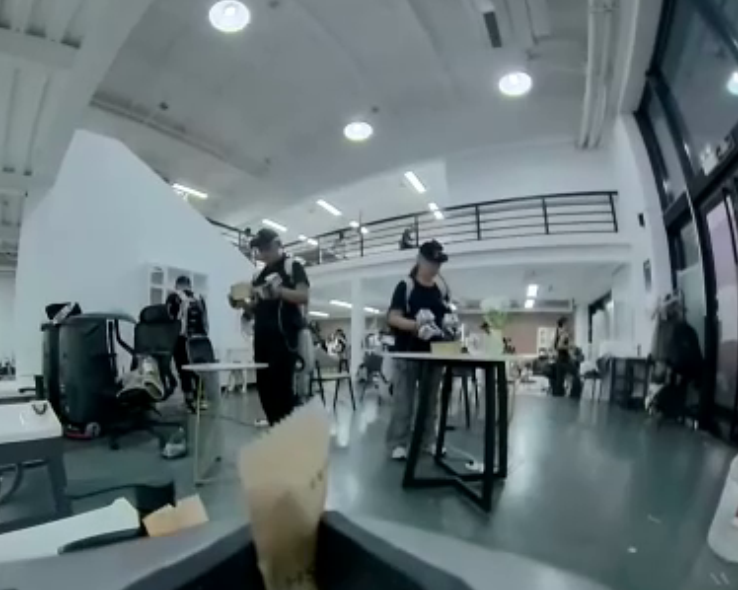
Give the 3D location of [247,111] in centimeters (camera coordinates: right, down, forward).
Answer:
(-230.2, -392.4, 564.1)

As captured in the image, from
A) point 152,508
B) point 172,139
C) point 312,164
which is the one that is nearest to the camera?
point 152,508

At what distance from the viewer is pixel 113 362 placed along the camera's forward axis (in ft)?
6.132

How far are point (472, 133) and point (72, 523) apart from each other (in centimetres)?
718.5

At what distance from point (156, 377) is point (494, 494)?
2380mm

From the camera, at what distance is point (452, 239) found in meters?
6.402

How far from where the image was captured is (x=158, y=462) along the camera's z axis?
1.402 m

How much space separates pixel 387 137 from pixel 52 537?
7343mm

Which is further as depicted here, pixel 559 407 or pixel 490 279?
pixel 490 279

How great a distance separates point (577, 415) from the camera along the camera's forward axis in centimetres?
333.0

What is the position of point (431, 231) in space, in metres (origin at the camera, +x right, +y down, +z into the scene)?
(1.346, -1.374, 6.652)

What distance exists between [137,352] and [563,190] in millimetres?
6875

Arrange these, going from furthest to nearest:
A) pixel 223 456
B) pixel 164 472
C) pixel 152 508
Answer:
pixel 223 456, pixel 164 472, pixel 152 508

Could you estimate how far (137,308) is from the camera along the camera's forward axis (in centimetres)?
302.8

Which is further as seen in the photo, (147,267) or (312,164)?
(312,164)

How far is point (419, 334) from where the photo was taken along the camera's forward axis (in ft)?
6.127

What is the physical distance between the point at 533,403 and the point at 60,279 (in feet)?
20.458

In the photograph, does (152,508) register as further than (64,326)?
No

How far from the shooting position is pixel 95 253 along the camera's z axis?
260.4cm

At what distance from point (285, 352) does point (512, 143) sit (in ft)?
20.686

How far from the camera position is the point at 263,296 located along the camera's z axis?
1887 millimetres

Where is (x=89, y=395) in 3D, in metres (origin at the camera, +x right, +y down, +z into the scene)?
(-2.205, 0.691, 1.626)

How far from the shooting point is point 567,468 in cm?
167.7
